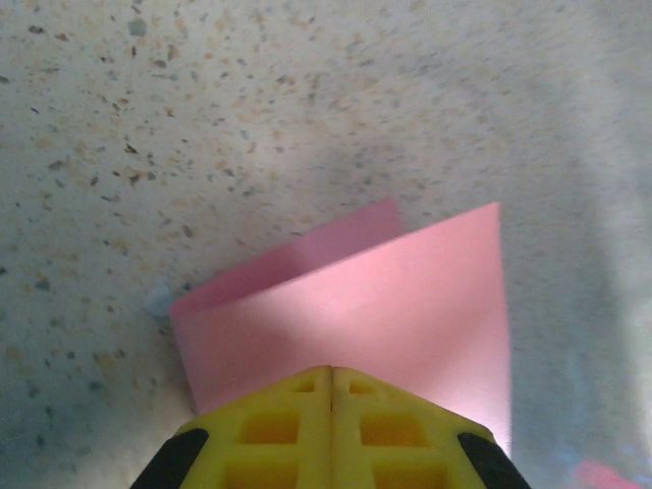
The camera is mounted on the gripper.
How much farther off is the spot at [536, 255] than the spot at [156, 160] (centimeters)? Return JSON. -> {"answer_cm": 11.6}
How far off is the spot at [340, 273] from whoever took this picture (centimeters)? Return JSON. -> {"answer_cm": 9.7}
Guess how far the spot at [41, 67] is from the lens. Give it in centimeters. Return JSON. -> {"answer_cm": 9.0}
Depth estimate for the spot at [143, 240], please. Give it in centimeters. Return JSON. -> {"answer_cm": 10.2}
